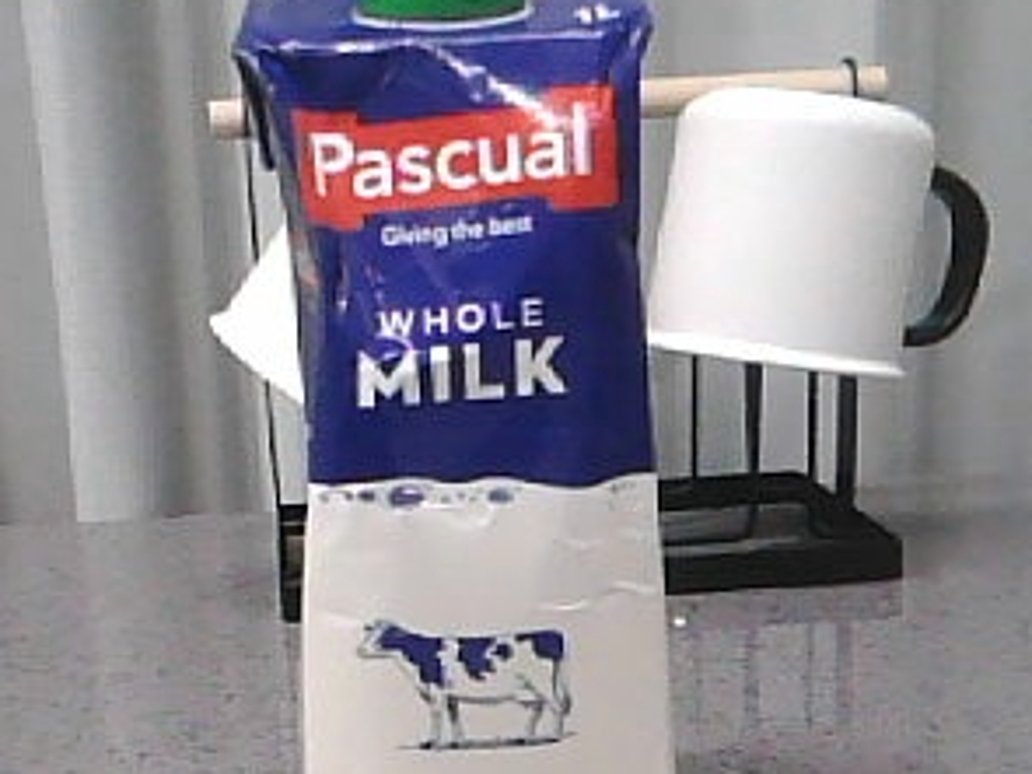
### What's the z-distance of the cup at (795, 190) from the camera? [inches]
I'd say 22.0 in.

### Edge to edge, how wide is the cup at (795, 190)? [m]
The cup at (795, 190): about 0.086 m.

